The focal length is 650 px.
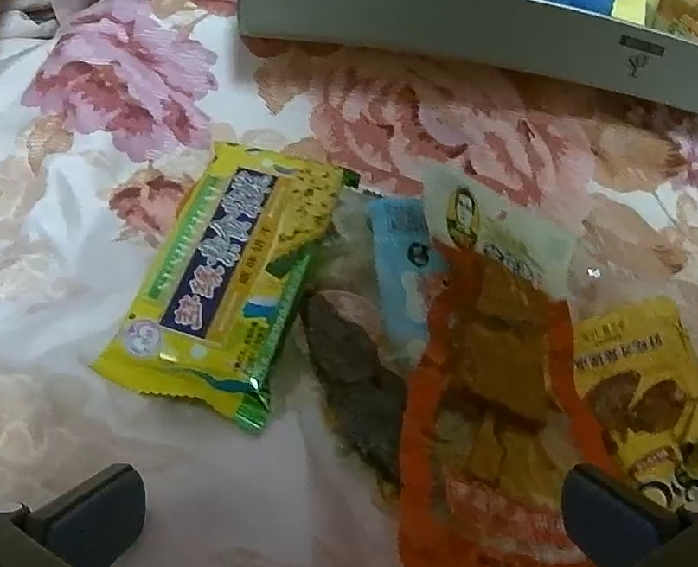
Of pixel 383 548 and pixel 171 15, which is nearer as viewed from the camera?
pixel 383 548

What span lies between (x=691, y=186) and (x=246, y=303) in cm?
26.3

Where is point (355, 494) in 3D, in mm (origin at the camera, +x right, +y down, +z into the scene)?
(2, 60, 176)

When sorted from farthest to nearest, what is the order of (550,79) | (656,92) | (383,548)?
(550,79) → (656,92) → (383,548)

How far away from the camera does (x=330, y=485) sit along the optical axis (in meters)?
0.177

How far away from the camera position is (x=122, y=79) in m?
0.297

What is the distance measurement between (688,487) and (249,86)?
262mm

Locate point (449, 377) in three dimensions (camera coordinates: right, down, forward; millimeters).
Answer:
(30, 28, 193)

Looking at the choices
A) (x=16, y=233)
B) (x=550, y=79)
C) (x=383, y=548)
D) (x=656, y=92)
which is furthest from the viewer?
(x=550, y=79)

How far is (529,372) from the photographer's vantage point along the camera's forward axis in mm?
205

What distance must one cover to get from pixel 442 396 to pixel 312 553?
0.197 ft

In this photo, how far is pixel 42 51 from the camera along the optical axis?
0.316 m

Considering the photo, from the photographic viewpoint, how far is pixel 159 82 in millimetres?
306

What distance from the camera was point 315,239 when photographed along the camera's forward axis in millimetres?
219

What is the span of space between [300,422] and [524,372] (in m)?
0.074

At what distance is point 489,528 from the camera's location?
16.1 cm

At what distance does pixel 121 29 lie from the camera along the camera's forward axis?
301 millimetres

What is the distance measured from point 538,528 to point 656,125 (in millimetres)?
236

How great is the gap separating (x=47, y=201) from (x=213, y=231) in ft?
0.315

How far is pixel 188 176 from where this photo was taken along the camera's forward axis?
28.9cm

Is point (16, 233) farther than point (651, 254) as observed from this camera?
No

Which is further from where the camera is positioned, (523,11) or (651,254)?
(651,254)

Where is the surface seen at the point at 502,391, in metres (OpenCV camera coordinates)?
(0.048, 0.033, 0.196)
